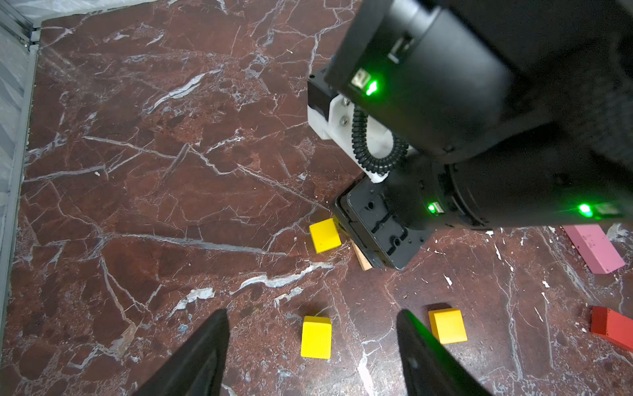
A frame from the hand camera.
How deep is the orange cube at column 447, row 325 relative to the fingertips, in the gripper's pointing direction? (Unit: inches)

3.8 inches

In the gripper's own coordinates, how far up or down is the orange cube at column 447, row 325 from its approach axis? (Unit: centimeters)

14.0 centimeters down

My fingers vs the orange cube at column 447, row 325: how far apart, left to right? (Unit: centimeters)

14.8 centimeters right

